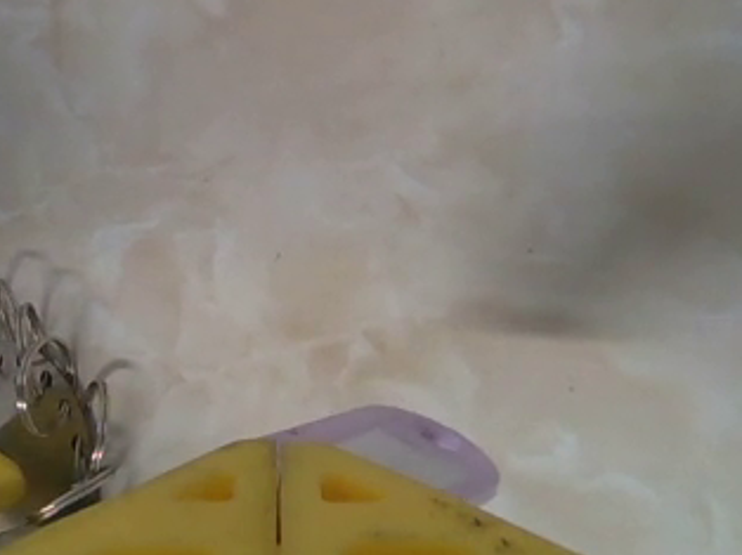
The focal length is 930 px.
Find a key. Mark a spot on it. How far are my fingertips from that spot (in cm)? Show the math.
Where the fingertips would meet: pixel (283, 490), depth ≈ 9.3 cm
Key: pixel (414, 452), depth ≈ 17.0 cm
Forward = object depth - fingertip depth = 17.0 - 9.3 = 7.7 cm
Right of the fingertips ≈ 2.5 cm
Down from the fingertips ≈ 2.2 cm
Total distance = √(forward² + right² + down²) = √(7.7² + 2.5² + 2.2²) = 8.4 cm
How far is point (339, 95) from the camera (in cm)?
18.7
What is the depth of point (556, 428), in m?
0.156
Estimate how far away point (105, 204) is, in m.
0.223
